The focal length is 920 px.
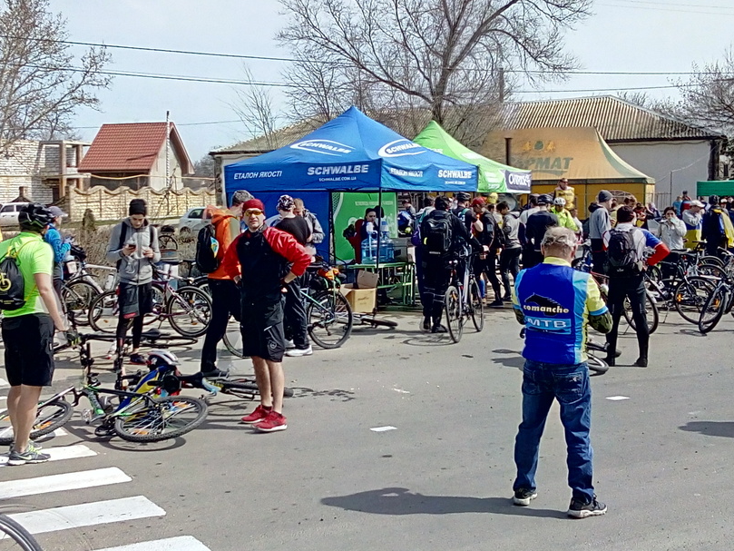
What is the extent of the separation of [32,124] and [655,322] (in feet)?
94.2

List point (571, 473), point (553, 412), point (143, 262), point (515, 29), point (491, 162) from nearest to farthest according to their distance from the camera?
point (571, 473) → point (553, 412) → point (143, 262) → point (491, 162) → point (515, 29)

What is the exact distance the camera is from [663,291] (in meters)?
15.7

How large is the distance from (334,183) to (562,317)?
1052cm

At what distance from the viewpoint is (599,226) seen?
14.9 metres

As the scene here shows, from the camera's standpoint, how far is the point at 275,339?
25.4ft

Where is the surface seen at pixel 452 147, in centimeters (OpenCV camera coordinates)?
(193, -292, 2090)

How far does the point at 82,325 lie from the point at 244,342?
252 inches

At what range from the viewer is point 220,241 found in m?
9.25

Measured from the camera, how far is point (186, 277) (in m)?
14.3

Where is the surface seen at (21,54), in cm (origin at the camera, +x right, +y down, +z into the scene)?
(-1279, -816, 3313)

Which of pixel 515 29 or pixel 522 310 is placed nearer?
pixel 522 310

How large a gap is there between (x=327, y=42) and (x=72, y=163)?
34.8 metres

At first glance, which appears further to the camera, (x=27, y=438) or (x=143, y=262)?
(x=143, y=262)

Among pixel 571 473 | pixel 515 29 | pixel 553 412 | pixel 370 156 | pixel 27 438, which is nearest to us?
pixel 571 473

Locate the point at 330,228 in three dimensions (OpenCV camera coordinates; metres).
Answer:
(-0.74, -0.95, 18.20)

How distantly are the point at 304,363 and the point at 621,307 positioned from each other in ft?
12.6

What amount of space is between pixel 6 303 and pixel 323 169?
9882mm

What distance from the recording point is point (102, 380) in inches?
320

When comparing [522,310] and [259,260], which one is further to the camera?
[259,260]

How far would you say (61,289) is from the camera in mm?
12711

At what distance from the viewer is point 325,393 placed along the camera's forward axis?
30.7ft

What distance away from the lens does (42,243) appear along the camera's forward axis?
21.8 feet
